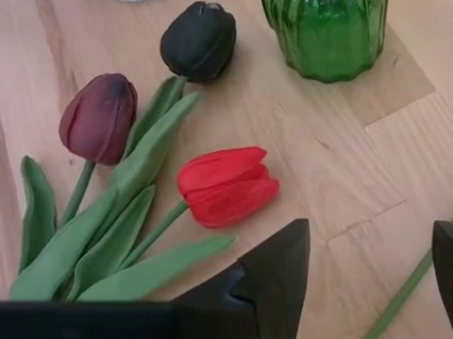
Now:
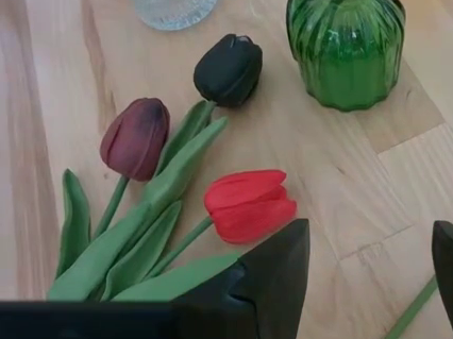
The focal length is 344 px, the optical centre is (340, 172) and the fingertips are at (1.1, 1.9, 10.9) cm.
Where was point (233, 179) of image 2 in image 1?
[208, 158]
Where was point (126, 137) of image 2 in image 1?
[86, 117]
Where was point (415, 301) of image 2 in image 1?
[409, 279]
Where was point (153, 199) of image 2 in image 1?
[121, 183]
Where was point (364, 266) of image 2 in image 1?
[353, 245]
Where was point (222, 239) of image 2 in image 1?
[199, 223]
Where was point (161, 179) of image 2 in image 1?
[129, 162]
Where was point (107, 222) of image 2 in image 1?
[74, 210]
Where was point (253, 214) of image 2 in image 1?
[232, 195]
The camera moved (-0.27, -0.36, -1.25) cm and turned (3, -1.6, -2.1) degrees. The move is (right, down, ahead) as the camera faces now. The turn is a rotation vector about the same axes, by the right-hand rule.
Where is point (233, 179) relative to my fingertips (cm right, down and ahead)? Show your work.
In image 1: (208, 158)
Lens distortion: small
Without the rotation = (208, 158) rotated by (-3, 1.6, 2.1) degrees = (219, 171)
Shift in x = 219 − 233 = -14 px
Pixels from centre = 219 − 340 = -121 px
Depth = (focal length × move right − pixels from centre × move ahead) / shift = (344 × (-0.27) − (-121) × (-1.25)) / (-14) = (-92.88 − 151.25) / (-14) = -244.13 / (-14) = 17.4 cm
Right of the camera = (x − centre x) × depth / focal length = (233 − 340) × 17.4 / 344 = -5.4 cm
Down from the camera = (y − centre y) × depth / focal length = (179 − 172) × 17.4 / 344 = 0.4 cm
Offset = (right, down, depth) − fingertips = (-5.4, 0.4, 17.4) − (1.1, 1.9, 10.9) = (-6.5, -1.5, 6.5) cm
Between the fingers? no
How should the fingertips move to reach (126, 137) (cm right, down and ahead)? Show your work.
In image 1: (86, 117)
Lens distortion: small
Without the rotation = (86, 117) rotated by (-3, 1.6, 2.1) degrees = (104, 127)
Shift in x = 104 − 126 = -22 px
Pixels from centre = 104 − 340 = -236 px
Depth = (focal length × move right − pixels from centre × move ahead) / shift = (344 × (-0.27) − (-236) × (-1.25)) / (-22) = (-92.88 − 295) / (-22) = -387.88 / (-22) = 17.6 cm
Right of the camera ≈ -11.1 cm
Down from the camera ≈ -1.8 cm
Offset = (right, down, depth) − fingertips = (-11.1, -1.8, 17.6) − (1.1, 1.9, 10.9) = (-12.2, -3.7, 6.7) cm
Between the fingers? no
